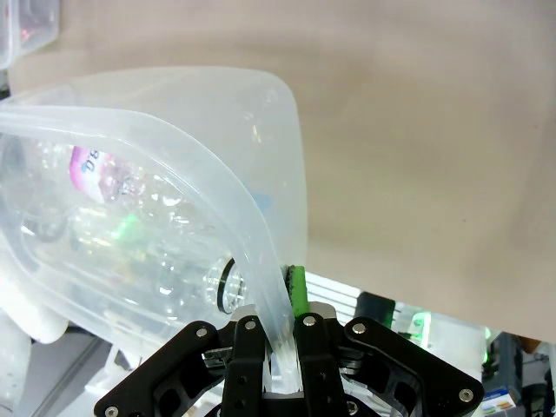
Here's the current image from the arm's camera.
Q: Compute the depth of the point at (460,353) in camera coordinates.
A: 17.6 inches
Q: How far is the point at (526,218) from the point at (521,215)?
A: 0.3 inches
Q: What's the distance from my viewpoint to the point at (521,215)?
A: 10.6 inches
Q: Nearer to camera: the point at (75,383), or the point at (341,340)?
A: the point at (341,340)
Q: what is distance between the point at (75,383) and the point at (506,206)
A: 138.4 inches
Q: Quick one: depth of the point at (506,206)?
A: 10.7 inches
